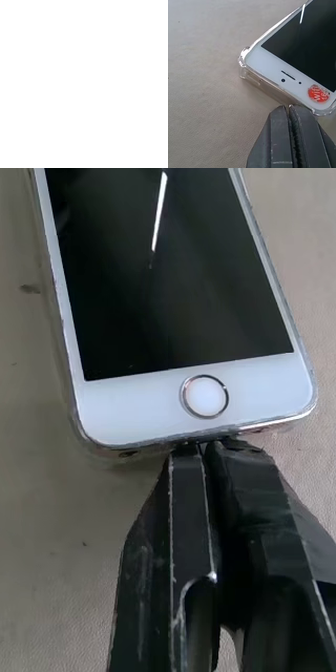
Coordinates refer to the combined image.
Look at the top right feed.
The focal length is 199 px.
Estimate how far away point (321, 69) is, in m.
0.114
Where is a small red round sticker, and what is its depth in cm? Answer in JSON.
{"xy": [319, 93], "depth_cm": 10.7}
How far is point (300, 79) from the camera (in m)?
0.110
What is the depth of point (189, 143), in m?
0.094
